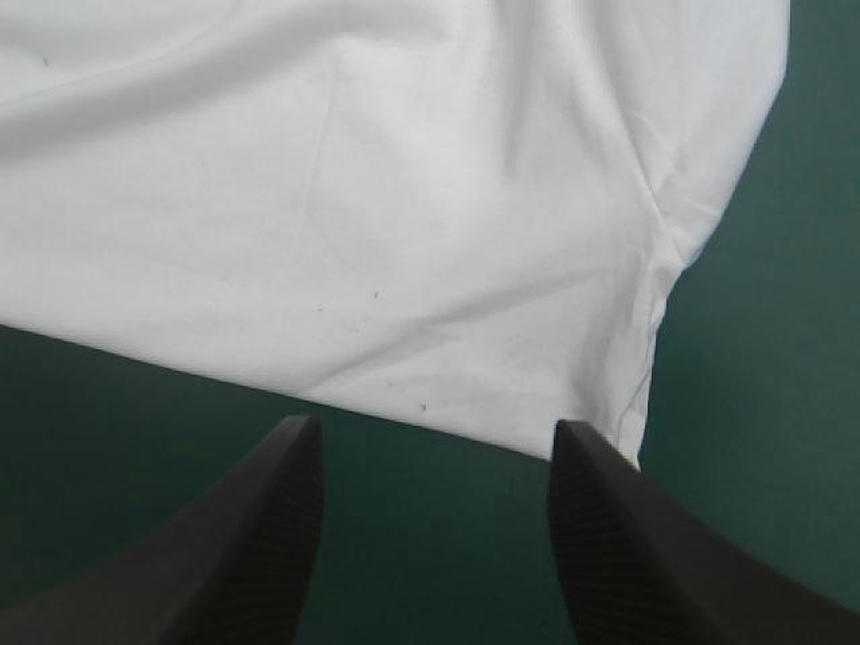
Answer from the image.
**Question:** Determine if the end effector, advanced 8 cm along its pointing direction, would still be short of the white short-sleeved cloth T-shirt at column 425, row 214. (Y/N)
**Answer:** Y

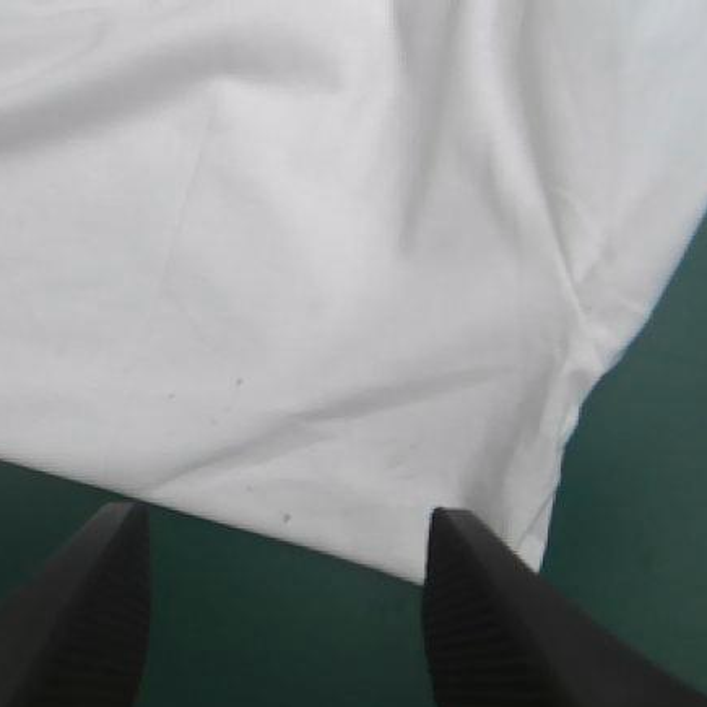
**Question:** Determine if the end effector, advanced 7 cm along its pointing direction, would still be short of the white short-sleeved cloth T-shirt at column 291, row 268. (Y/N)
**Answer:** Y

